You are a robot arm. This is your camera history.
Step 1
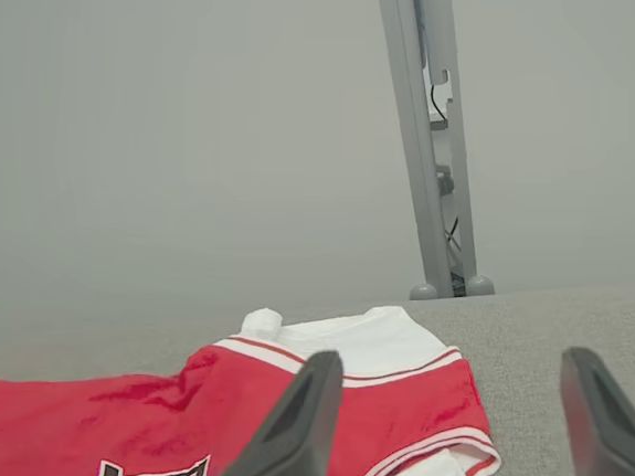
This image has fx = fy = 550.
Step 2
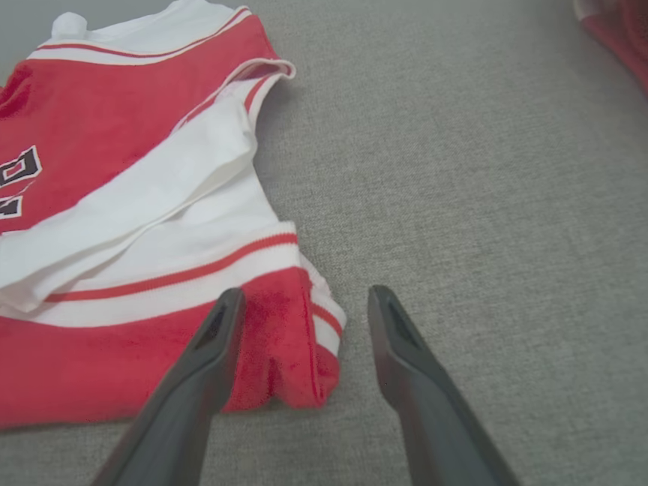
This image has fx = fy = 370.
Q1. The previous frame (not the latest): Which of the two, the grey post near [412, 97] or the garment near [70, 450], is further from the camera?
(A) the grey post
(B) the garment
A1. (A) the grey post

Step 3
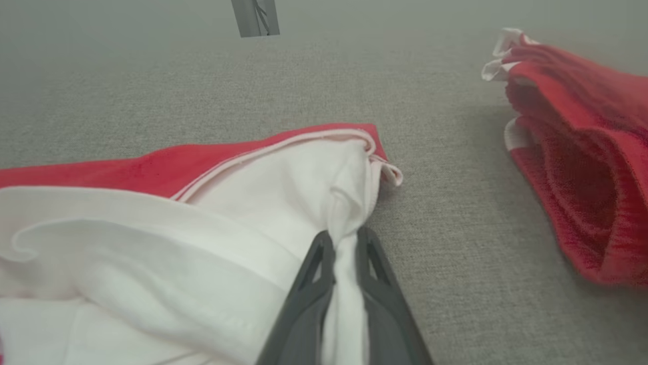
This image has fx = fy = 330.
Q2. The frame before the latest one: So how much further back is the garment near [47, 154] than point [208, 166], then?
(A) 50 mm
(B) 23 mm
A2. (A) 50 mm

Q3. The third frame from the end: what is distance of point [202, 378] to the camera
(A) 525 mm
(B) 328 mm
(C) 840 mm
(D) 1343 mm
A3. (B) 328 mm

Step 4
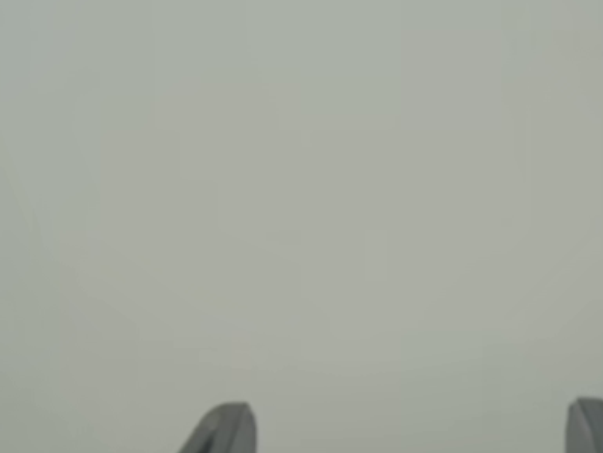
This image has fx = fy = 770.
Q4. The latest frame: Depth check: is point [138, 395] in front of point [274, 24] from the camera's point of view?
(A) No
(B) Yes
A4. (A) No

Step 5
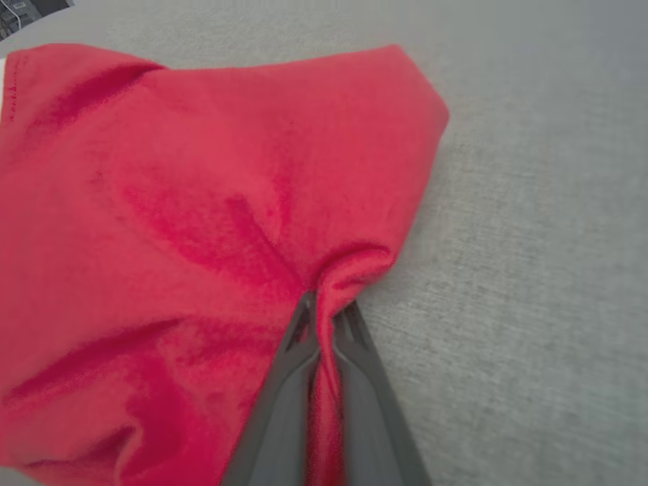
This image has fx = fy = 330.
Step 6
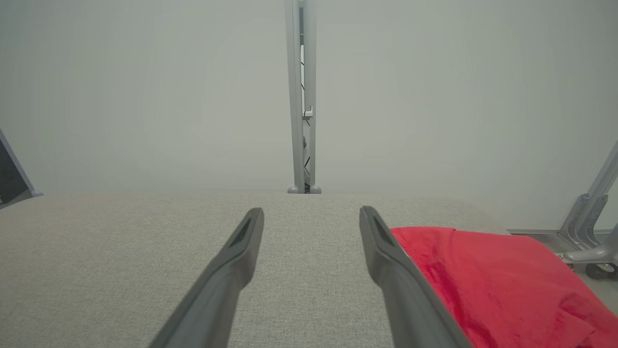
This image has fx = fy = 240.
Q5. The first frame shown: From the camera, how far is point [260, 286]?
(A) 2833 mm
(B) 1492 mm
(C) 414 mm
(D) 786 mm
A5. (D) 786 mm

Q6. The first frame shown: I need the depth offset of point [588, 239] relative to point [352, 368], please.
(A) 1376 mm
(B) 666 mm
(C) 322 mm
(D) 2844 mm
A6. (C) 322 mm

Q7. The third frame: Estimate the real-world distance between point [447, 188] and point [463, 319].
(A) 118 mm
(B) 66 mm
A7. (B) 66 mm

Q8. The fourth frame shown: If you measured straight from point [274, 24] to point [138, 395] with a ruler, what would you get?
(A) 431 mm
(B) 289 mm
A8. (A) 431 mm

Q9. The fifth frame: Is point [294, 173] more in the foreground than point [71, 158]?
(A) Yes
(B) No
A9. (A) Yes

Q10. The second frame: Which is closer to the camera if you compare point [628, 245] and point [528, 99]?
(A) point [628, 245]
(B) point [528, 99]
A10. (A) point [628, 245]

